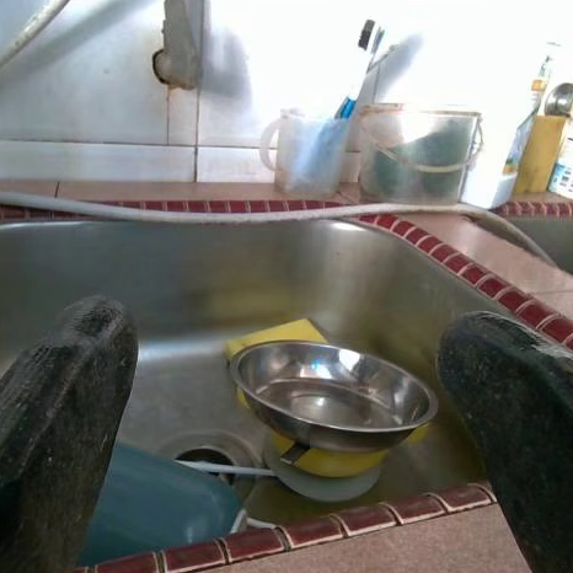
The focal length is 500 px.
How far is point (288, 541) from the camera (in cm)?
15.7
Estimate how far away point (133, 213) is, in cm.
41.6
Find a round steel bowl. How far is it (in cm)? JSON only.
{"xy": [337, 400], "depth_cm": 38.8}
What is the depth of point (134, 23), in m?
0.434
